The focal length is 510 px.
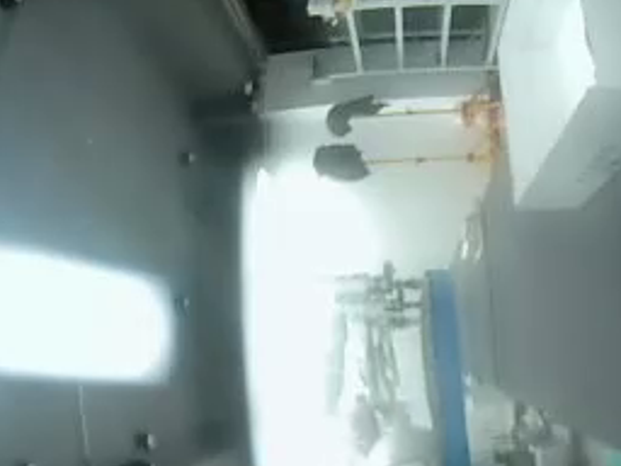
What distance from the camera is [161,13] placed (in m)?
3.977

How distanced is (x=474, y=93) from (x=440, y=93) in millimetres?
343

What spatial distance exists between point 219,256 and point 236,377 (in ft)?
4.018

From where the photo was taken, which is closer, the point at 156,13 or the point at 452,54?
the point at 156,13

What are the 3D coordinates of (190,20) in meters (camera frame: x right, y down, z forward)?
(-1.219, -1.950, 4.429)

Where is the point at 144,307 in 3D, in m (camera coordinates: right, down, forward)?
(-1.410, 0.562, 4.103)

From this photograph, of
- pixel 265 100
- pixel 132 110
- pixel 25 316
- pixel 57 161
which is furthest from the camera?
pixel 265 100

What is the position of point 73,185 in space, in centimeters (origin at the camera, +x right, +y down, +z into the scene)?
(-165.7, -35.6, 327.3)

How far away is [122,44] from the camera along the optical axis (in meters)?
3.591

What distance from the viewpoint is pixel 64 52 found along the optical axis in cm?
298.4

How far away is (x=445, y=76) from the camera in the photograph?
16.307 ft

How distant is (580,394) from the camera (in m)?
0.716

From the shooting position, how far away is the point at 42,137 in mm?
2919

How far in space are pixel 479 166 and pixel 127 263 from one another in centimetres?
329.1

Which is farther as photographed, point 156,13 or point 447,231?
point 447,231

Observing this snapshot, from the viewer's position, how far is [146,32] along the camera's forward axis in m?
3.860

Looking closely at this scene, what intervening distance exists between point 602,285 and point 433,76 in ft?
15.658

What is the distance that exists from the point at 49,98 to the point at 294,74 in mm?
3018

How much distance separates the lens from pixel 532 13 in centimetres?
54.5

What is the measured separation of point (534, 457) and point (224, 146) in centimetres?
425.3

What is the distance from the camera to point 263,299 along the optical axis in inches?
199.66

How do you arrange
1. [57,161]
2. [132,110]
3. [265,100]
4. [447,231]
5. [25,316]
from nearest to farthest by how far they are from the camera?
[25,316], [57,161], [132,110], [447,231], [265,100]

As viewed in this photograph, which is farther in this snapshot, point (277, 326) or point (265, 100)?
point (265, 100)
